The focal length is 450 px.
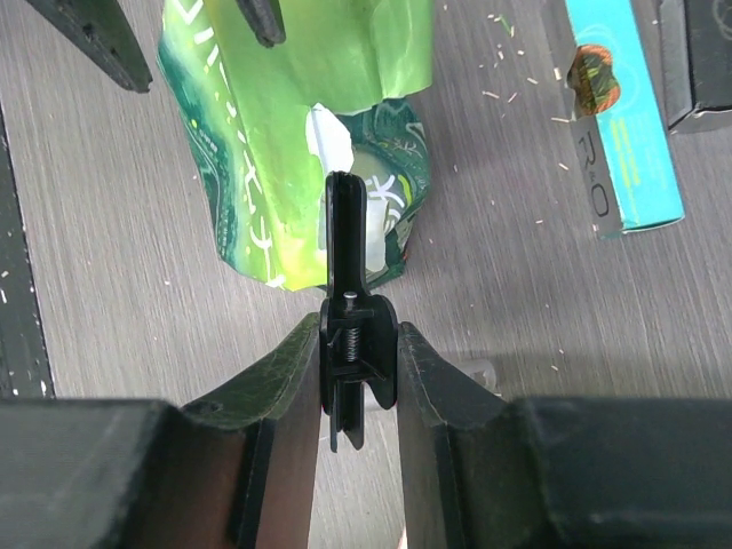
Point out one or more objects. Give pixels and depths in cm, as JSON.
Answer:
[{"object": "black clip", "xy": [349, 332], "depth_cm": 13.6}]

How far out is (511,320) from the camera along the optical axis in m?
0.352

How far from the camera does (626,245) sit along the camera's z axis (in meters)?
0.343

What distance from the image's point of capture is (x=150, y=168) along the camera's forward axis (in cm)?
39.3

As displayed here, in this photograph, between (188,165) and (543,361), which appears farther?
(188,165)

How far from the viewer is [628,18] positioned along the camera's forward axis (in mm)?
300

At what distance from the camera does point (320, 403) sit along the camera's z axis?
0.132 m

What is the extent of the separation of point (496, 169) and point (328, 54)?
201 millimetres

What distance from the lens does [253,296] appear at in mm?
379

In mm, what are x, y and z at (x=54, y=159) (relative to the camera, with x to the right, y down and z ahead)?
(-287, -105, 405)

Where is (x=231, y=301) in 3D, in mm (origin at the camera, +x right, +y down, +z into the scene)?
(-116, 23, 382)

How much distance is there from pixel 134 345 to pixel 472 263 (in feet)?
0.985

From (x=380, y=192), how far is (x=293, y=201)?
58mm

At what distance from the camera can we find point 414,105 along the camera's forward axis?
36.5 centimetres

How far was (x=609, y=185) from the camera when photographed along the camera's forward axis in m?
0.305

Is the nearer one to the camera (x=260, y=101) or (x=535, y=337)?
(x=260, y=101)

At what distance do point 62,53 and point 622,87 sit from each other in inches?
18.54

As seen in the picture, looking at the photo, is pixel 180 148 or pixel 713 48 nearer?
pixel 713 48
